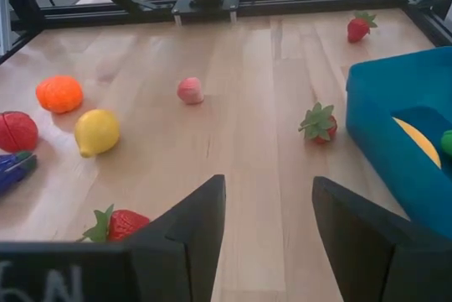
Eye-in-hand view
| the strawberry at pixel (358, 26) sideways distance from gripper | 0.17 metres to the right |
| Image-frame vertical shift to point the gripper at the strawberry at pixel (358, 26) | up |
| the strawberry at pixel (358, 26) forward separation from the jaw tips along the tool axis | 0.35 metres |
